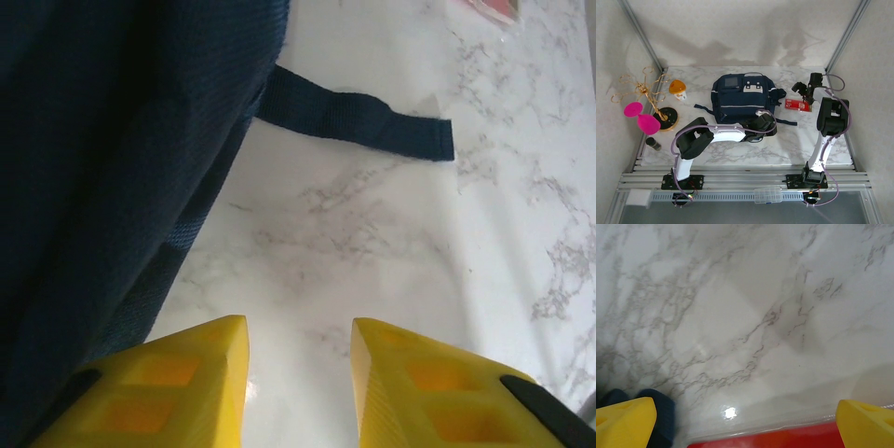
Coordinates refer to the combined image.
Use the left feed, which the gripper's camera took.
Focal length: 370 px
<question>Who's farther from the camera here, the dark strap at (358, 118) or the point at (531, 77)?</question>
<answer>The point at (531, 77)</answer>
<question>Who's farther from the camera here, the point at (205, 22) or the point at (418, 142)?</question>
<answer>The point at (418, 142)</answer>
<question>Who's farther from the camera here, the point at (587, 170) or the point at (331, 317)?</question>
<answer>The point at (587, 170)</answer>
